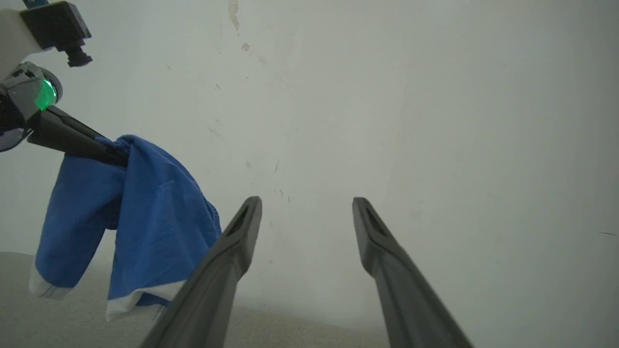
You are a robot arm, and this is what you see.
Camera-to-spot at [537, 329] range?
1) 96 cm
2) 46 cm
2)
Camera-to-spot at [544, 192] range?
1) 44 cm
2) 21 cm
1)
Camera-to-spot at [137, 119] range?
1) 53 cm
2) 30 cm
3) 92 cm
1)
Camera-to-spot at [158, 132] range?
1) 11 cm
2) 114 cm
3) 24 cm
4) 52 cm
4)
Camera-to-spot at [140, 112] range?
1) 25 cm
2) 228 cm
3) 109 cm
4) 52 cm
4)
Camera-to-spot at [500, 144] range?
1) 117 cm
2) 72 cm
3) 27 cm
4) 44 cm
4)
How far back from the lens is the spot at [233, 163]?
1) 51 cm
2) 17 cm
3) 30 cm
1)
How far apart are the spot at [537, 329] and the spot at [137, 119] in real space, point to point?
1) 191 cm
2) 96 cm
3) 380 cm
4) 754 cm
2)
